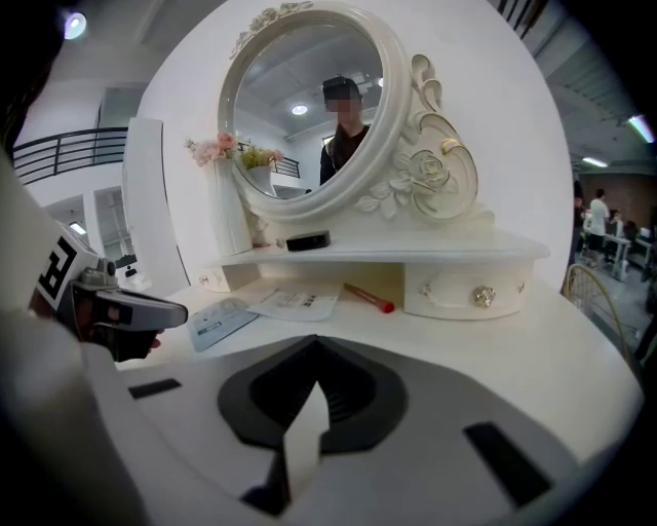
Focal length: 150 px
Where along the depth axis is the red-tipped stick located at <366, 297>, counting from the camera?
Maybe 23.6 centimetres.
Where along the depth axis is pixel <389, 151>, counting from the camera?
Maybe 21.0 centimetres.
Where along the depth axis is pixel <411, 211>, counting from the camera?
Maybe 23.5 centimetres.
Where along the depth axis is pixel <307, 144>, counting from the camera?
Maybe 441.9 centimetres.
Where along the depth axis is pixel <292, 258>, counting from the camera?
Maybe 22.5 centimetres.
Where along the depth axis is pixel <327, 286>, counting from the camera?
Maybe 30.1 centimetres.
